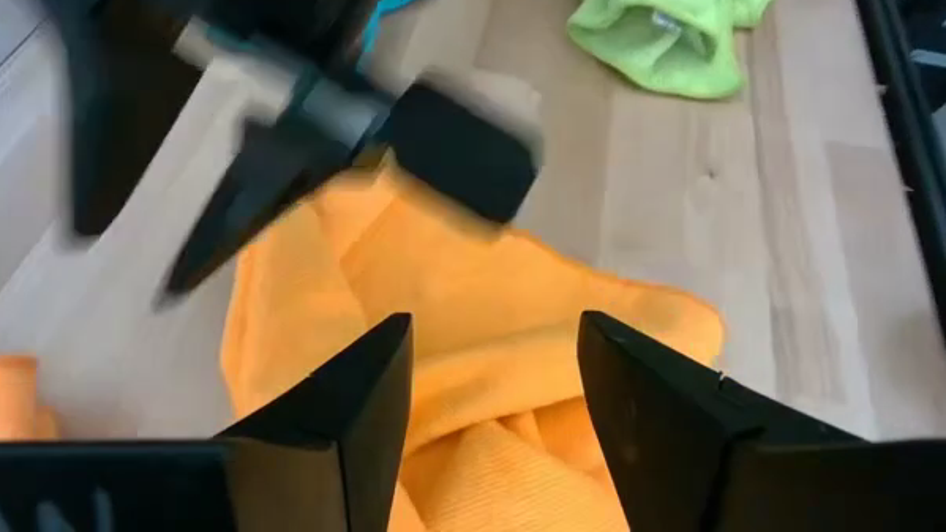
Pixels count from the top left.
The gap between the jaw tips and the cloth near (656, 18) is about 31.1 centimeters.
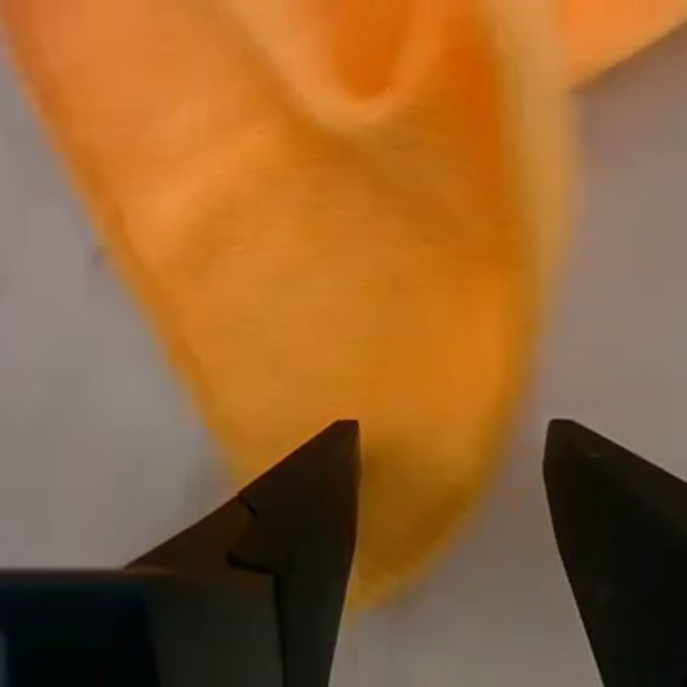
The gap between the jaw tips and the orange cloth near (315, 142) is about 6.6 centimeters.
